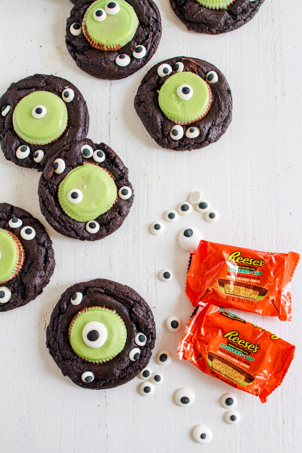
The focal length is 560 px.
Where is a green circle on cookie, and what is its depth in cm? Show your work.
Pixel: (89, 191)
Opposite edges: (64, 211), (109, 174)
Size in the image = √((109 - 64)² + (211 - 174)²) = 58 px
Actual size ≈ 3.9 cm
Distance = focal length × actual size / size in the image = 560 × 3.9 / 58 = 37.7 cm
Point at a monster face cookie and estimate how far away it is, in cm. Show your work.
Pixel: (100, 334)
Opposite edges: (94, 388), (107, 280)
Size in the image = √((107 - 94)² + (388 - 280)²) = 109 px
Actual size ≈ 7.2 cm
Distance = focal length × actual size / size in the image = 560 × 7.2 / 109 = 37.0 cm
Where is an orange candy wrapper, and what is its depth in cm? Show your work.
Pixel: (235, 351)
Opposite edges: (186, 327), (285, 375)
Size in the image = √((285 - 186)² + (375 - 327)²) = 110 px
Actual size ≈ 7.0 cm
Distance = focal length × actual size / size in the image = 560 × 7.0 / 110 = 35.6 cm
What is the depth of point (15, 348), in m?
0.39
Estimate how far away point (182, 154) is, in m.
0.40
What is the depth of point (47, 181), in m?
0.38
